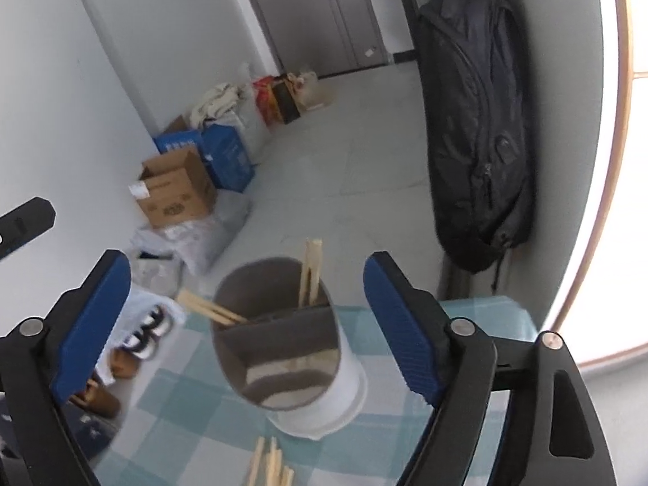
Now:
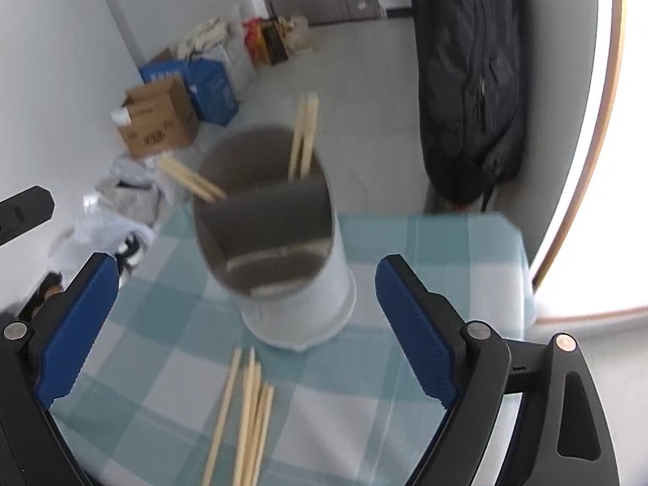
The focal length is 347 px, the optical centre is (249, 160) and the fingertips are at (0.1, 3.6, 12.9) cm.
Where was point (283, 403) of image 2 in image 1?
[301, 483]
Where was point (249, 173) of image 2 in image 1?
[262, 302]
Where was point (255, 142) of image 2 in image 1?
[266, 272]
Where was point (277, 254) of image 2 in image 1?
[292, 368]
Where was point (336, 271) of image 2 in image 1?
[347, 373]
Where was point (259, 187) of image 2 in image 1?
[271, 315]
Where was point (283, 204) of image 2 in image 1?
[294, 326]
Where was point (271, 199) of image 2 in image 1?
[283, 323]
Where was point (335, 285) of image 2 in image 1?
[346, 386]
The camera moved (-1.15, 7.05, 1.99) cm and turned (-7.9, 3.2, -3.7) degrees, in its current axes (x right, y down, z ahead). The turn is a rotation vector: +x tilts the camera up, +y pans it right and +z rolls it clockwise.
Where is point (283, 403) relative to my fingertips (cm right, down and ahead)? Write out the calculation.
Match in image 1: (301, 483)
Lens distortion: too large to triangulate
Depth ≈ 24.2 cm
Right of the camera ≈ 2.9 cm
Down from the camera ≈ 20.6 cm
From the fingertips = (right, down, depth) − fingertips = (2.9, 20.6, 24.2) − (0.1, 3.6, 12.9) = (2.8, 17.0, 11.3) cm
Between the fingers? no
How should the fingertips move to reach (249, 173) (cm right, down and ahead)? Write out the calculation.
Match in image 1: (262, 302)
Lens distortion: too large to triangulate
Depth ≈ 28.7 cm
Right of the camera = (x − centre x) × depth ÷ focal length = (249 − 249) × 28.7 ÷ 347 = 0.0 cm
Down from the camera = (y − centre y) × depth ÷ focal length = (173 − 160) × 28.7 ÷ 347 = 1.1 cm
From the fingertips = (right, down, depth) − fingertips = (0.0, 1.1, 28.7) − (0.1, 3.6, 12.9) = (-0.1, -2.5, 15.8) cm
Between the fingers? no
